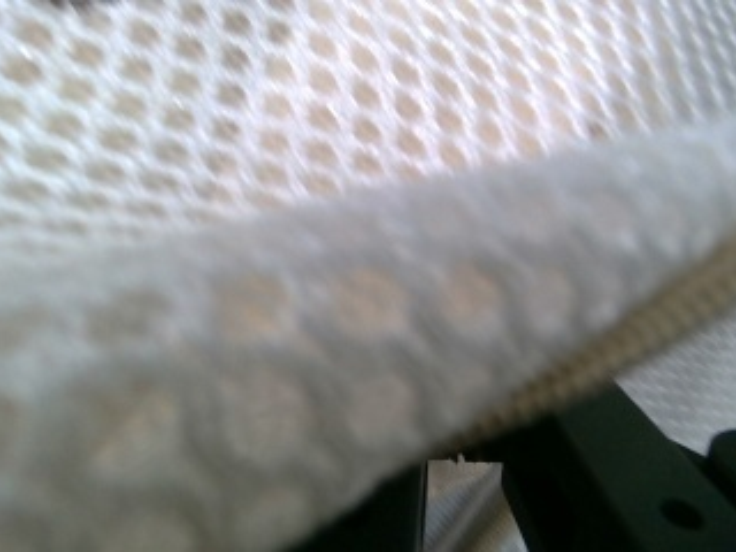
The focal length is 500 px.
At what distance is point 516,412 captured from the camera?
0.071 metres

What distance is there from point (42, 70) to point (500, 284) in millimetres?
93

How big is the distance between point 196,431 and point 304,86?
7.2 cm

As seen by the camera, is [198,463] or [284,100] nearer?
[198,463]

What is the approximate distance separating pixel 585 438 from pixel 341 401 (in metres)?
0.032

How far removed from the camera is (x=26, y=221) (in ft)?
0.301

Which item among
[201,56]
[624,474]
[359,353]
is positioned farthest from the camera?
[201,56]

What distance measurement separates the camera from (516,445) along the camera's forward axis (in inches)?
2.82

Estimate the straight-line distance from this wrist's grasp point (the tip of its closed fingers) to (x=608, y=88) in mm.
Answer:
67

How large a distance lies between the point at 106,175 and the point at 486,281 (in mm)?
73

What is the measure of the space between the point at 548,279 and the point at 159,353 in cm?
6.2

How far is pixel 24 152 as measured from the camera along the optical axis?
0.094m

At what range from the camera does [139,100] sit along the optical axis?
0.098 metres

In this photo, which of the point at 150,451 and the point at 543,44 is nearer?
the point at 150,451

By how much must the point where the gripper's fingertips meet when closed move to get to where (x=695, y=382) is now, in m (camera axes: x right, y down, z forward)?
(0.069, 0.021, 0.012)

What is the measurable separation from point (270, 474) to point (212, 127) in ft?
0.222

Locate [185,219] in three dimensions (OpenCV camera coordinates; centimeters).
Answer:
(-3.4, -1.1, 9.6)

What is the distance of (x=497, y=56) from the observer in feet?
0.385

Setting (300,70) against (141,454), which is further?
(300,70)

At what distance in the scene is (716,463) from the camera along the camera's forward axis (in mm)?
55

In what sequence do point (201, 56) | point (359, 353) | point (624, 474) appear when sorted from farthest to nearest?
point (201, 56), point (359, 353), point (624, 474)

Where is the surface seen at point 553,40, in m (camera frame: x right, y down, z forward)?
(0.046, -0.059, 0.121)

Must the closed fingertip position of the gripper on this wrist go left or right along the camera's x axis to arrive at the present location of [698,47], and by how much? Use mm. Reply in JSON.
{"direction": "right", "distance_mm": 73}

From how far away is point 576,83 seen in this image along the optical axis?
116mm

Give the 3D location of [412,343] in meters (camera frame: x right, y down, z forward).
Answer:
(0.007, 0.010, 0.075)

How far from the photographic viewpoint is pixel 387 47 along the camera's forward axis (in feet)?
0.368
